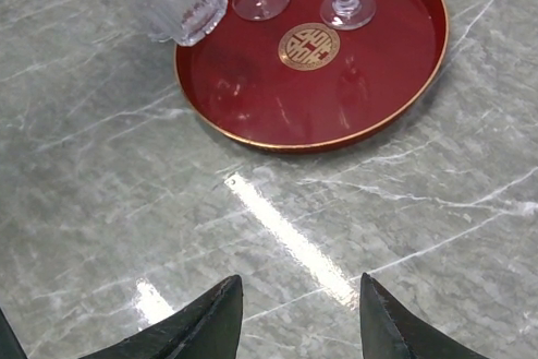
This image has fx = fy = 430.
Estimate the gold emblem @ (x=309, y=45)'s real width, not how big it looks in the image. 0.069 m
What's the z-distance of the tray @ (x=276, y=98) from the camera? 0.465 m
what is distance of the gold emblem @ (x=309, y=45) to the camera 0.488 m
